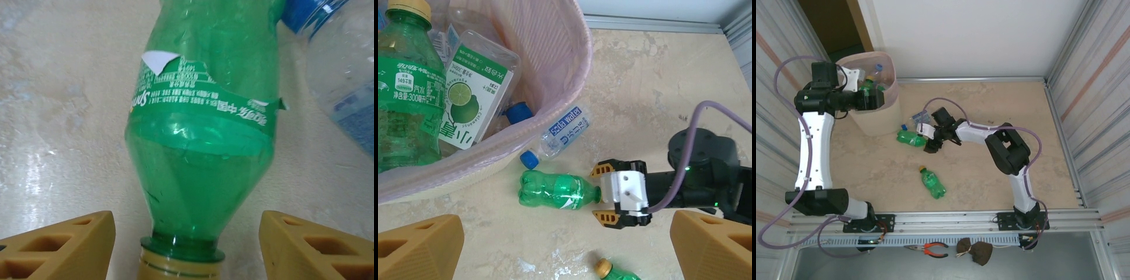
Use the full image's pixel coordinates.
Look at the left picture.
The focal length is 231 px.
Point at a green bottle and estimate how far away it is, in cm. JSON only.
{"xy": [199, 146], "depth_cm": 7.2}
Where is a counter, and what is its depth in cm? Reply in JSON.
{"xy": [47, 87], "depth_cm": 13.4}
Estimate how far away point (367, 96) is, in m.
0.105
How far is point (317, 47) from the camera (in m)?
0.125
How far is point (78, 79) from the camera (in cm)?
13.6
